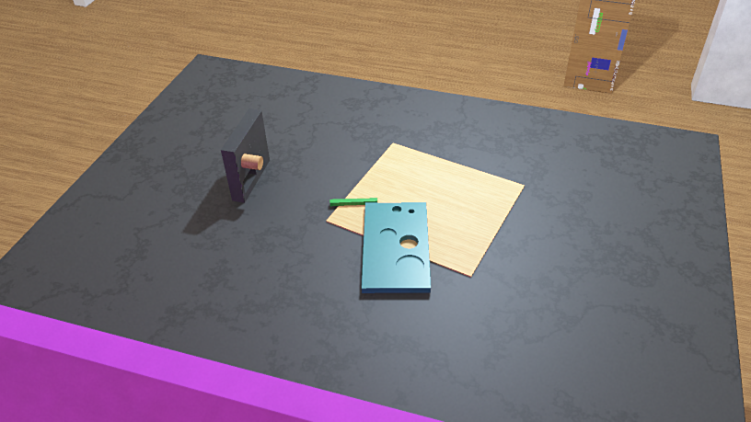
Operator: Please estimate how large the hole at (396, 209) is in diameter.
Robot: Approximately 16 mm
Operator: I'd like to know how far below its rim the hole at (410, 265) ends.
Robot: Approximately 3 mm
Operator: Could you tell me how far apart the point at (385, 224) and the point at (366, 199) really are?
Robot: Approximately 69 mm
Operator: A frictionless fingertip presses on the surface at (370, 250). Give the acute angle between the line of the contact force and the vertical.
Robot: Approximately 0°
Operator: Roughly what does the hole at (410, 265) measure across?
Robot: Approximately 43 mm
